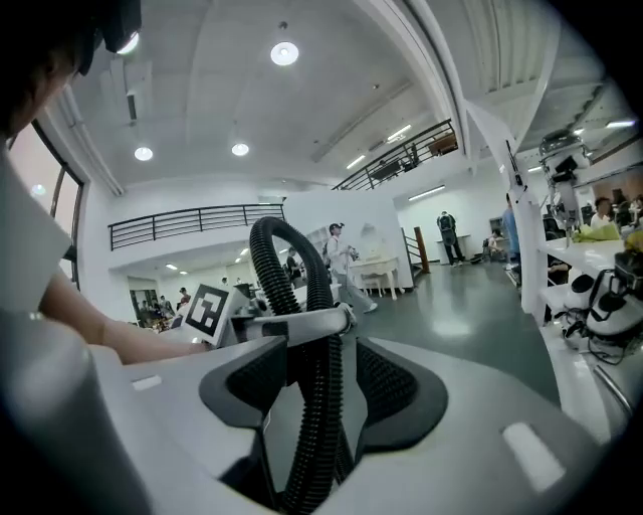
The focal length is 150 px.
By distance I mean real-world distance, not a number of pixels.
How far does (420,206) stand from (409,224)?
0.73 meters

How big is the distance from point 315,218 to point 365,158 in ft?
17.31

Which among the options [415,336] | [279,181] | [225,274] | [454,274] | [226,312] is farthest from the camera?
[225,274]

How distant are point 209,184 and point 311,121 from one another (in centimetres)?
451.1

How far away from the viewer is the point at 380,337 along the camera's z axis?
1.66m

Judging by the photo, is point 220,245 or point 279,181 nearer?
point 220,245

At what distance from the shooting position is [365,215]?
3.35m

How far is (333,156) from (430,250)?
622.1 centimetres

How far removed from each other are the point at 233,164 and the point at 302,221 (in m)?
3.82

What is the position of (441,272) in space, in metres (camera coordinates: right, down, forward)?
(3.236, 0.276, 3.445)

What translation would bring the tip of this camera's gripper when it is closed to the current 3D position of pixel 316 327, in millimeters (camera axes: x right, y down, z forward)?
(3, 11, 34)

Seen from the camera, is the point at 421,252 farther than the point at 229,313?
Yes

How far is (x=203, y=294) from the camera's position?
0.15 meters

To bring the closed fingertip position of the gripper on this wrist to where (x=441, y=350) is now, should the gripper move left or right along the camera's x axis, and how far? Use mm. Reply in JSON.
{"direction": "right", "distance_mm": 1121}

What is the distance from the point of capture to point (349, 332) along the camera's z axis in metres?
1.99

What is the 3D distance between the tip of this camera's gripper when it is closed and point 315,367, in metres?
0.09

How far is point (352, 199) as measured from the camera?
11.620ft

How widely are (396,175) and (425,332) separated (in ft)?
15.62

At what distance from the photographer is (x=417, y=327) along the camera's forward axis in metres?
1.58

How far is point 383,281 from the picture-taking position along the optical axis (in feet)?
9.88

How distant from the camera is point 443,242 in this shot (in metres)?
3.72

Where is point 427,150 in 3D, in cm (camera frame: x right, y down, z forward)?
(330.8, -345.1, 350.8)

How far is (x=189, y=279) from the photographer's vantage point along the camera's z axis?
6.17 meters

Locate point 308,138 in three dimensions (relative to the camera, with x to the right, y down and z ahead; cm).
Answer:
(-48.7, -511.9, 528.6)

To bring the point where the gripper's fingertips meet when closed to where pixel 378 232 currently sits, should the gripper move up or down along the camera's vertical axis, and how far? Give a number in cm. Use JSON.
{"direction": "up", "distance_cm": 68.3}

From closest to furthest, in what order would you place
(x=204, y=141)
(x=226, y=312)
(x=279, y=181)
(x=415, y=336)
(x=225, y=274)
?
1. (x=226, y=312)
2. (x=415, y=336)
3. (x=204, y=141)
4. (x=279, y=181)
5. (x=225, y=274)

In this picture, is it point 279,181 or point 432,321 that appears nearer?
point 432,321
